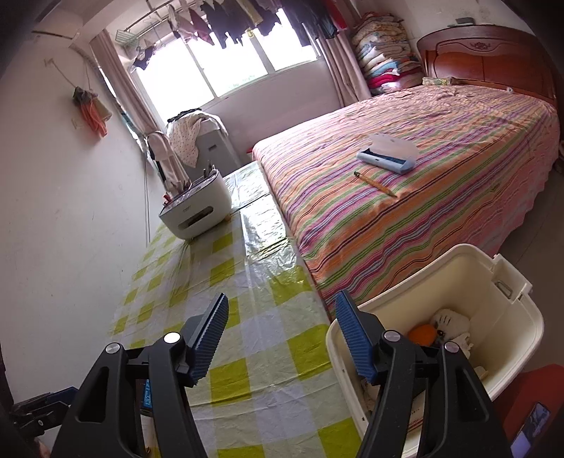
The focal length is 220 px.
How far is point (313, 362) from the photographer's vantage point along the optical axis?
19.7 centimetres

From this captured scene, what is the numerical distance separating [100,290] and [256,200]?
735mm

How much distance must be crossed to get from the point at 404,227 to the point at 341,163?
0.271 meters

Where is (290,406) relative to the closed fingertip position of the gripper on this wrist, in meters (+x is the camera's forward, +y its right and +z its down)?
(0.037, 0.007, 0.126)

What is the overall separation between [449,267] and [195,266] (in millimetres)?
478

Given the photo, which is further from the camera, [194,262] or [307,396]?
[194,262]

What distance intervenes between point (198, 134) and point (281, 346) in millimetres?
2163

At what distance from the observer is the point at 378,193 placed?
1.190 ft

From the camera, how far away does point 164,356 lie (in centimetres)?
6.2

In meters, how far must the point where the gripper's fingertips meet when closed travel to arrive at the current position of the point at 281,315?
0.149

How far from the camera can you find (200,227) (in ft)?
1.851

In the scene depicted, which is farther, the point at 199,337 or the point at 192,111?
the point at 192,111

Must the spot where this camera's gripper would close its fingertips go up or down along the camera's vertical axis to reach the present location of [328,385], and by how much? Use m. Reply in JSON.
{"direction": "down", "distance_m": 0.103}

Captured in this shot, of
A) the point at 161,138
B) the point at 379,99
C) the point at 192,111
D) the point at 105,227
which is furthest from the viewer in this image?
the point at 192,111

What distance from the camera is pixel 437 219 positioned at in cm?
34.2

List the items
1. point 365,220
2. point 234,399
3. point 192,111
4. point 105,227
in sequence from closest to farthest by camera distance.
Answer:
point 234,399, point 365,220, point 105,227, point 192,111

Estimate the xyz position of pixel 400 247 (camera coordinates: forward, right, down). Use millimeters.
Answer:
(344, 210, 14)

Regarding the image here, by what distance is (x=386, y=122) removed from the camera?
0.692 metres

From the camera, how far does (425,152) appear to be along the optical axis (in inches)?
15.82

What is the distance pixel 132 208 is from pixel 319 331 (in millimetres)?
1290

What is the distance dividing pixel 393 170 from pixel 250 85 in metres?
2.595

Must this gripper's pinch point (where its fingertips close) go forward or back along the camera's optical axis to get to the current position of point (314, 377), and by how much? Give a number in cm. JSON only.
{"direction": "forward", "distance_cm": 5.3}

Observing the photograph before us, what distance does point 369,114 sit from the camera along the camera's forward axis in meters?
0.920

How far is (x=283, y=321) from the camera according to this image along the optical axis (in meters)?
0.257

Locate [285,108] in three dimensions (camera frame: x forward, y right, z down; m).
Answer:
(2.407, 0.043, -1.673)

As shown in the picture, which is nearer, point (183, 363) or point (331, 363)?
point (183, 363)

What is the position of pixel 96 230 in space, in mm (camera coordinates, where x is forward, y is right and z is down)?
(723, -851, -44)
